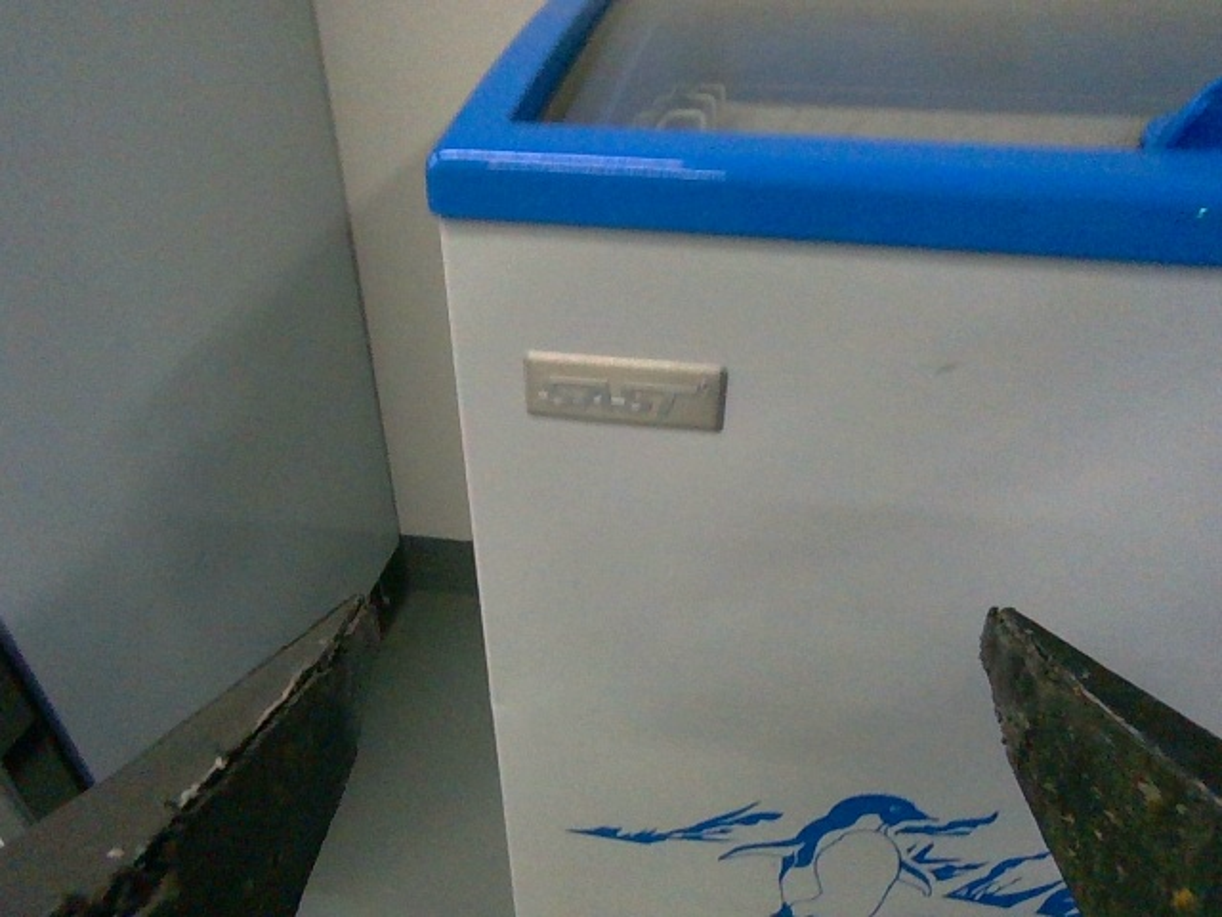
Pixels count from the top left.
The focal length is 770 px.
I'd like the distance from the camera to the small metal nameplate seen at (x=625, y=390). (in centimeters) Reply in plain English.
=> The small metal nameplate seen at (x=625, y=390) has a depth from the camera of 27.8 cm.
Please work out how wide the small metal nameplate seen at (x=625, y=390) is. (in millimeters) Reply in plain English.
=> The real-world width of the small metal nameplate seen at (x=625, y=390) is close to 26 mm.
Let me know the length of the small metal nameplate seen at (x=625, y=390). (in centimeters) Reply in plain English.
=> Taking its longest dimension, the small metal nameplate seen at (x=625, y=390) measures about 7.3 cm.
